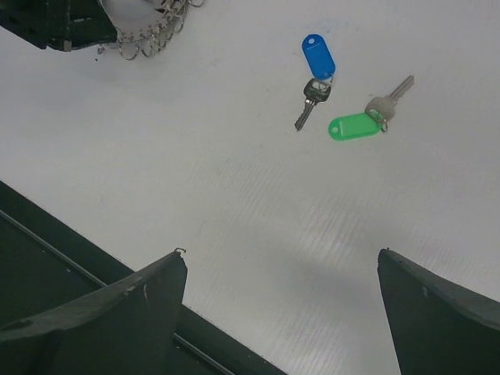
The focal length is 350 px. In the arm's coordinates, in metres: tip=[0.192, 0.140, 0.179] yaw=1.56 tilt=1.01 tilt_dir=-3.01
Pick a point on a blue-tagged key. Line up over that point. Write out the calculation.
Blue-tagged key: at (314, 46)
Spot straight below the gripper: (325, 258)
Gap right in the picture ≈ -0.007 m
Gap up in the picture ≈ 0.201 m
Picture right, in the arm's axes = (cos(yaw), sin(yaw)) = (cos(1.56), sin(1.56)) = (0.011, 1.000)
Picture up, in the arm's axes = (-sin(yaw), cos(yaw)) = (-1.000, 0.011)
Move = gap right × picture right + gap up × picture up = -0.007 × (0.011, 1.000) + 0.201 × (-1.000, 0.011) = (-0.201, -0.005) m
Goal = tip + move = (0.192, 0.140) + (-0.201, -0.005) = (-0.009, 0.135) m
Distance to move = √((-0.201)² + (-0.005)²) = 0.201 m
Lined up to begin with (within 0.02 m)? 0.201 ≥ 0.02, so no
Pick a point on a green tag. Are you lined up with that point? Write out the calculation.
Green tag: at (358, 125)
Spot straight below the gripper: (325, 258)
Gap right in the picture ≈ 0.032 m
Gap up in the picture ≈ 0.119 m
Picture right, in the arm's axes = (cos(yaw), sin(yaw)) = (cos(1.56), sin(1.56)) = (0.011, 1.000)
Picture up, in the arm's axes = (-sin(yaw), cos(yaw)) = (-1.000, 0.011)
Move = gap right × picture right + gap up × picture up = 0.032 × (0.011, 1.000) + 0.119 × (-1.000, 0.011) = (-0.119, 0.033) m
Goal = tip + move = (0.192, 0.140) + (-0.119, 0.033) = (0.073, 0.173) m
Distance to move = √((-0.119)² + 0.033²) = 0.123 m
Lined up (within 0.02 m)? 0.123 ≥ 0.02, so no
